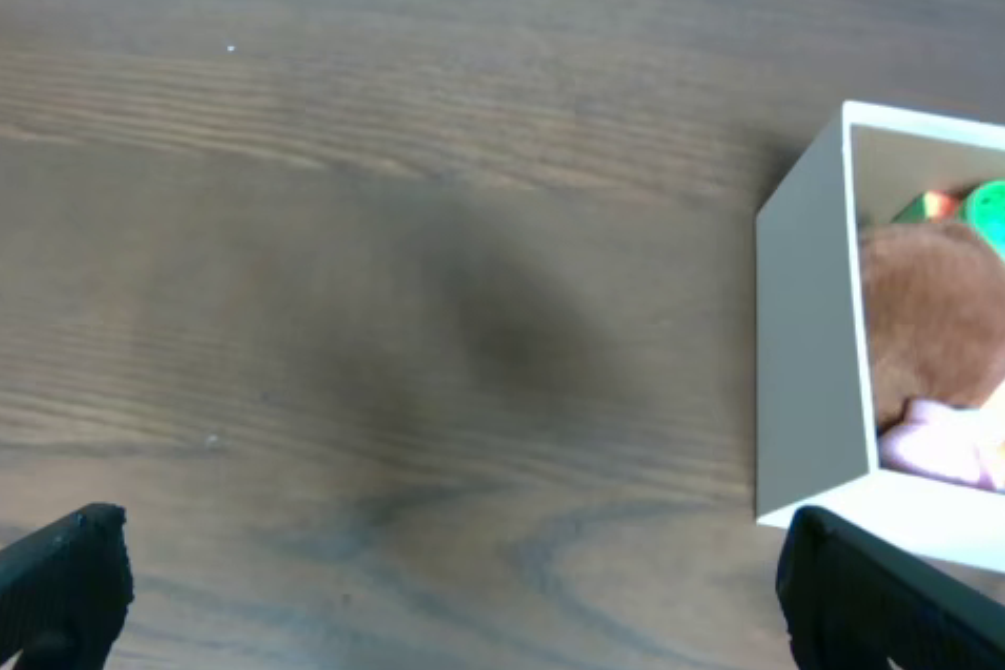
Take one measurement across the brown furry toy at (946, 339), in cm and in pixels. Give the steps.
Physical span ≈ 7.9 cm
Edges: (934, 224), (954, 404)
Span in pixels = √((954 − 934)² + (404 − 224)²) = 181 px
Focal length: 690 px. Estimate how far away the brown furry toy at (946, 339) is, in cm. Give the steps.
Depth = focal length × physical span ÷ span in pixels = 690 × 7.9 ÷ 181 = 30.1 cm
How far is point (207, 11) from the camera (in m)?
0.49
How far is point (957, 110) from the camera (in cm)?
46.4
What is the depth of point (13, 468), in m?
0.34
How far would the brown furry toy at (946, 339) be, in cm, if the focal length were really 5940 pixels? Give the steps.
Depth = focal length × physical span ÷ span in pixels = 5940 × 7.9 ÷ 181 = 259.3 cm
